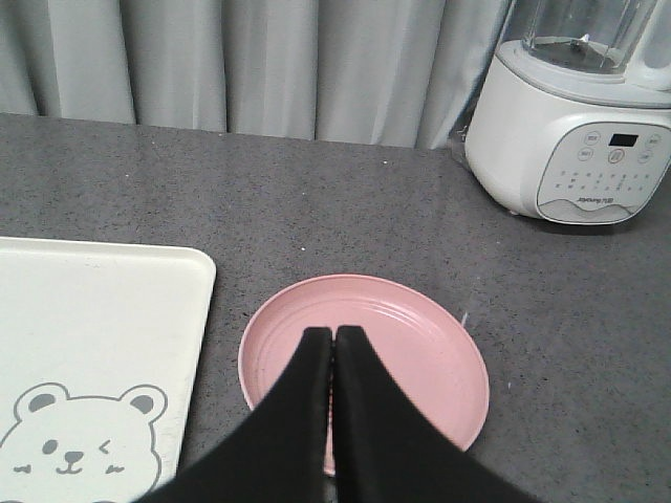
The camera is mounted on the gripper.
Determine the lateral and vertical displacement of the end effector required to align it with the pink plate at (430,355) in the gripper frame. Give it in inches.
It's 3.4 inches right and 7.4 inches down.
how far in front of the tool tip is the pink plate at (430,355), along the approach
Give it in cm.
Still 27.9 centimeters.
